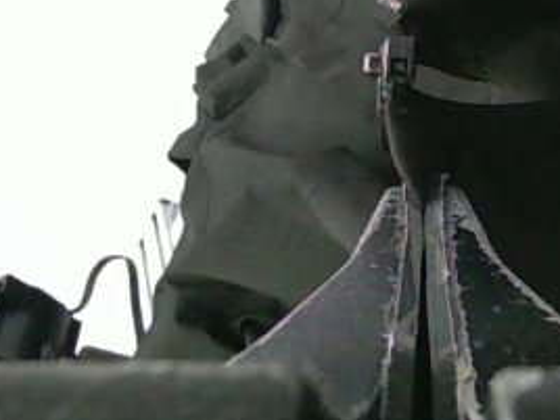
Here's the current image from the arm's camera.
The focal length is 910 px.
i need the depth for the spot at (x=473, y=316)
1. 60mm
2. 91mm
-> 2
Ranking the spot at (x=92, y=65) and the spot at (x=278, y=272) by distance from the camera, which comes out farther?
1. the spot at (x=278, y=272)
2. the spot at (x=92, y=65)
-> 2
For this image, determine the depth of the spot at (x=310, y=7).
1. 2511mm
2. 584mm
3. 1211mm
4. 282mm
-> 2
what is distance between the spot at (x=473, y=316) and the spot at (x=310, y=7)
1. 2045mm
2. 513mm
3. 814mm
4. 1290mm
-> 2
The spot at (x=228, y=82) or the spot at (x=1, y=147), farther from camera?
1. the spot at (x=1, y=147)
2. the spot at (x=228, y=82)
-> 1
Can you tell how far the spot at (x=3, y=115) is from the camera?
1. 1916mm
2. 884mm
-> 2
